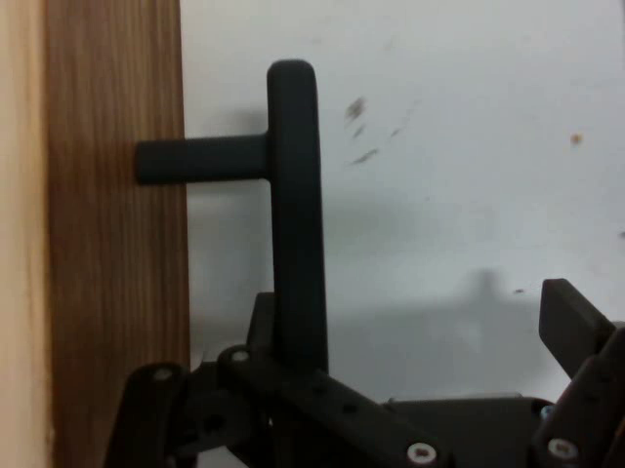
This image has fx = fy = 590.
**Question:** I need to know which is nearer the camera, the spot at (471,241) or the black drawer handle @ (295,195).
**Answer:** the black drawer handle @ (295,195)

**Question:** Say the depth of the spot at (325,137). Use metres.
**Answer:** about 0.233 m

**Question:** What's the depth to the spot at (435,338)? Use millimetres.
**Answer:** about 223 mm

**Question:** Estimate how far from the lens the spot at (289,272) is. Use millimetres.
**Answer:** about 152 mm

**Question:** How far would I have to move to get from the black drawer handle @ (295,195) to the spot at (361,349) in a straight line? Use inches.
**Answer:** about 3.6 in

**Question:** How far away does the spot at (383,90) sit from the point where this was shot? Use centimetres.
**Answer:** about 23.3 cm

